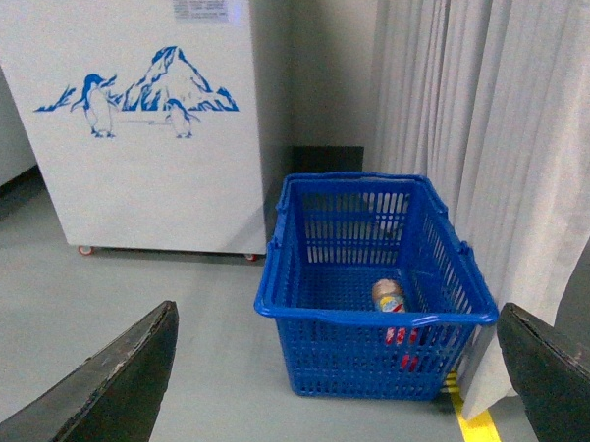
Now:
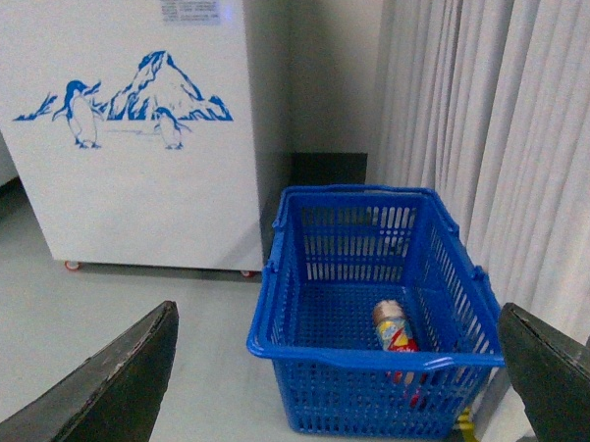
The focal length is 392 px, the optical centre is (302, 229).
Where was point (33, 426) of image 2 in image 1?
on the gripper
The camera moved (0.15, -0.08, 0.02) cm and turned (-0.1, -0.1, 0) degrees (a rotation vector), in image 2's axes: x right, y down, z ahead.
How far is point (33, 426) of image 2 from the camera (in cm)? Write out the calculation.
Same point in image 1: it moves with the camera, so can't triangulate
Depth ≈ 6.1 cm
